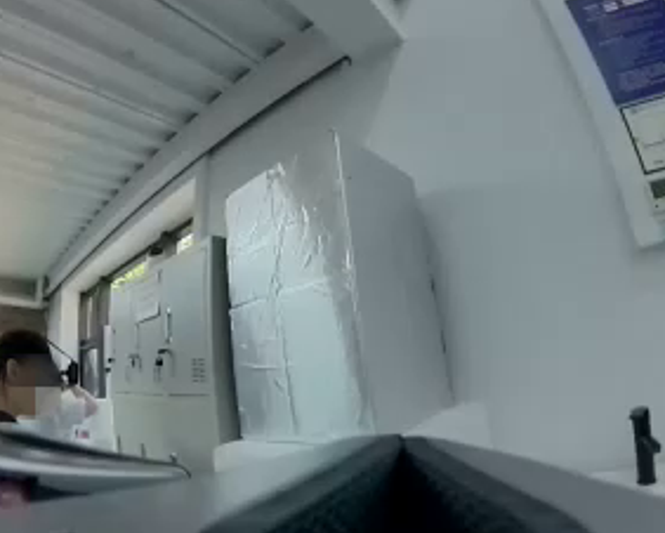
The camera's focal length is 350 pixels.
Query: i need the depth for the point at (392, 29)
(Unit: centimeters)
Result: 129.1 cm
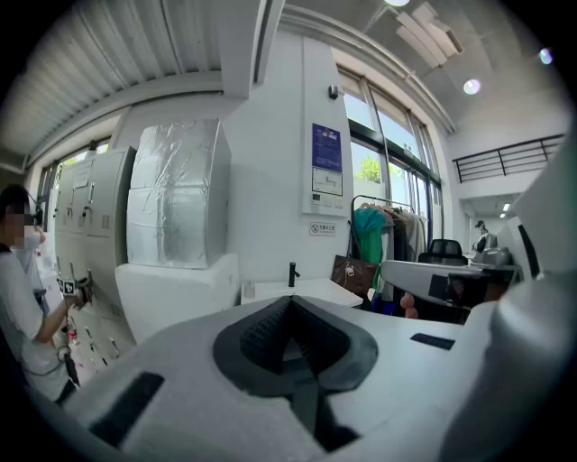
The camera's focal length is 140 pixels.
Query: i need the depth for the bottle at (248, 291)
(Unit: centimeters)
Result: 75.7 cm
